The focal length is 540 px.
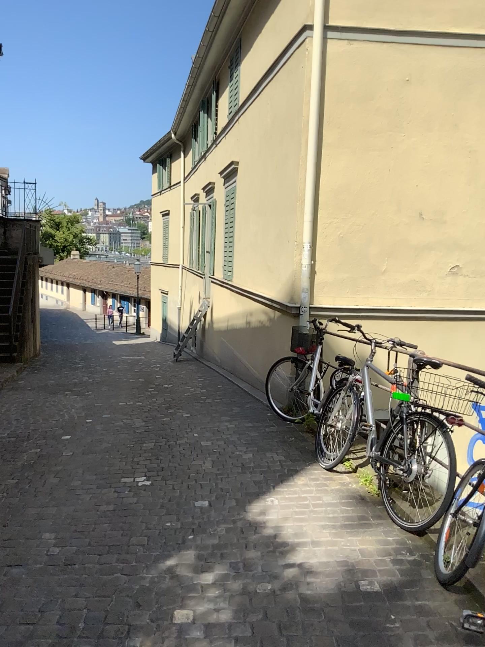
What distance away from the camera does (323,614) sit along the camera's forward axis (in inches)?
92.9

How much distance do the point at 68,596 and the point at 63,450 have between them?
2.28 metres

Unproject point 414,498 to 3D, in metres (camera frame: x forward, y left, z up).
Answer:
(3.52, -1.12, -1.15)

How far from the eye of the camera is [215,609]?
2.41 metres

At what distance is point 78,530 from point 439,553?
6.68 ft

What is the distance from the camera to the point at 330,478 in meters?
4.00

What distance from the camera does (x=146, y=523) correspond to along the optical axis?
327 centimetres

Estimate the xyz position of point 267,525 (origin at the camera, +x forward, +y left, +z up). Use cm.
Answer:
(323, -15, -123)

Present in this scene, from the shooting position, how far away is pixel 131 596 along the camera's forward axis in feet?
8.27

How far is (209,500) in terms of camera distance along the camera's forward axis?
3.61m

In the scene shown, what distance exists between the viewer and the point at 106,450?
471 cm

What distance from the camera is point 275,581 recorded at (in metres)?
2.62

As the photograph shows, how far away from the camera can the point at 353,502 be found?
11.7 ft

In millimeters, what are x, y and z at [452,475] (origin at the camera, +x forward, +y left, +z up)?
(2982, -1156, -850)
